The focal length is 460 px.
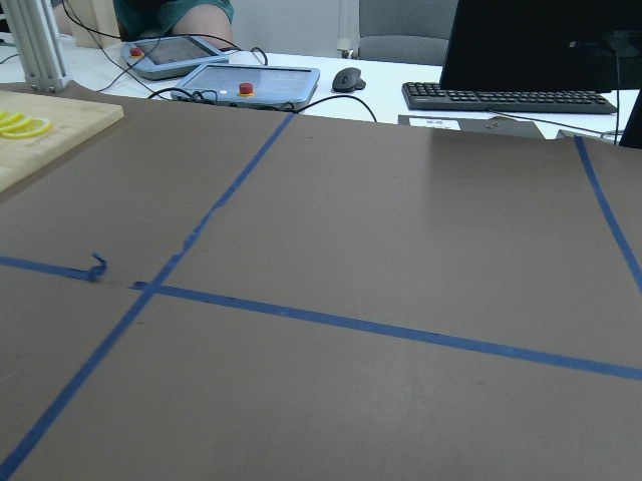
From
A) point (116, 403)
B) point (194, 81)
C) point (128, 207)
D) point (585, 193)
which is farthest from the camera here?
point (194, 81)

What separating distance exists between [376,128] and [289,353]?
0.42 meters

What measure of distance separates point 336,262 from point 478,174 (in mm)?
244

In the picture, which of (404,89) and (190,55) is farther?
(190,55)

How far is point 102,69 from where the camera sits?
120.0cm

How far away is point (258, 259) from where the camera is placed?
0.42 meters

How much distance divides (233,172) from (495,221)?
11.72 inches

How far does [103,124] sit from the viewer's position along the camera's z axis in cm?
63.3

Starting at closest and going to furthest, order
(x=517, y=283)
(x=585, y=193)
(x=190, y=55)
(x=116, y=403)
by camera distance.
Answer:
1. (x=116, y=403)
2. (x=517, y=283)
3. (x=585, y=193)
4. (x=190, y=55)

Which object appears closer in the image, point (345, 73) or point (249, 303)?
point (249, 303)

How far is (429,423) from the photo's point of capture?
0.957 ft

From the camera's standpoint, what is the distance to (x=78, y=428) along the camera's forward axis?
0.28m

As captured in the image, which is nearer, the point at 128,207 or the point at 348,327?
the point at 348,327

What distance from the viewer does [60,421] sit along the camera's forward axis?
11.28 inches

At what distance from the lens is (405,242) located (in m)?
0.45

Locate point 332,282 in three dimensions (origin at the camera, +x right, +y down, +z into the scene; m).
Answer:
(0.009, 0.037, 0.397)

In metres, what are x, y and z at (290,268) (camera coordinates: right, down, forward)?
(-0.028, 0.026, 0.410)

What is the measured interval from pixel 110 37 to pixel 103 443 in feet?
4.66

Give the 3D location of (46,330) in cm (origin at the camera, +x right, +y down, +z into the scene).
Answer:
(-20.6, 6.8, 34.6)

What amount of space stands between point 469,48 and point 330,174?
296mm

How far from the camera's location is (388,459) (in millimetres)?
272

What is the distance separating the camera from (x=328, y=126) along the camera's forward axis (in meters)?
0.66

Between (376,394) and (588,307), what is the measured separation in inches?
7.89
